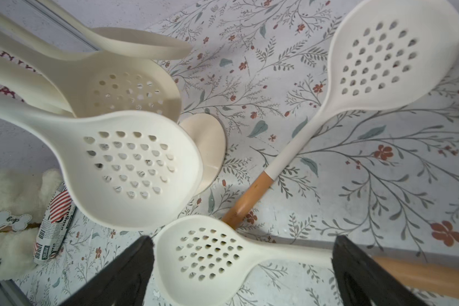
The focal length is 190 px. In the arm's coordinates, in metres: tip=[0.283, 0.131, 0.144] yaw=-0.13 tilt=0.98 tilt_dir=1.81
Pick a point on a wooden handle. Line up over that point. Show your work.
Wooden handle: at (426, 277)
Spot straight below the gripper: (302, 239)
Offset right in the picture: about 0.096 m
Offset up in the picture: about -0.022 m
Picture right, in the arm's axes = (cos(yaw), sin(yaw)) = (cos(-0.13), sin(-0.13)) = (0.992, -0.130)
Picture up, in the arm's axes = (-sin(yaw), cos(yaw)) = (0.130, 0.992)
Move = offset right * picture right + offset up * picture up = 0.096 * (0.992, -0.130) + (-0.022) * (0.130, 0.992) = (0.092, -0.034) m
Target = tip + move = (0.283, 0.131) + (0.092, -0.034) = (0.375, 0.097) m
Length of the move = sqrt(0.092^2 + (-0.034)^2) = 0.098 m
Lined up before the move (within 0.02 m)? 0.098 >= 0.02, so no
